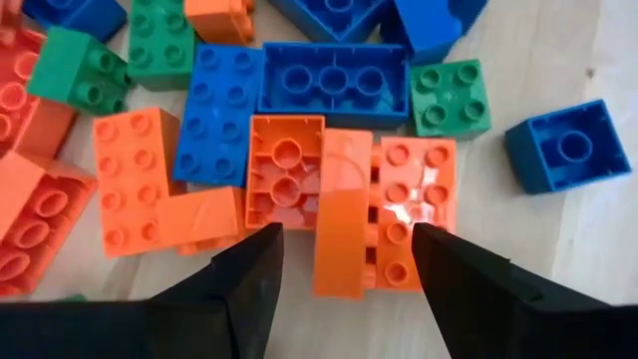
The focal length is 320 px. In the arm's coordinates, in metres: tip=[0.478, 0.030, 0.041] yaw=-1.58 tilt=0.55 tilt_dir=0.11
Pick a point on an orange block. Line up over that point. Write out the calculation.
Orange block: pixel (341, 211)
Going straight down, the gripper lands at: (350, 236)
Error right in the image ~ -0.003 m
Error up in the image ~ 0.010 m
Image right, in the arm's axes = (cos(yaw), sin(yaw)) = (cos(-1.58), sin(-1.58)) = (-0.009, -1.000)
Image up, in the arm's axes = (-sin(yaw), cos(yaw)) = (1.000, -0.009)
Move = error right * image right + error up * image up = -0.003 * (-0.009, -1.000) + 0.010 * (1.000, -0.009) = (0.010, 0.003) m
New position = tip + move = (0.478, 0.030) + (0.010, 0.003) = (0.488, 0.033) m
Distance to move = sqrt(0.010**2 + 0.003**2) = 0.010 m
Lined up before the move (within 0.02 m)? 0.010 < 0.02, so yes
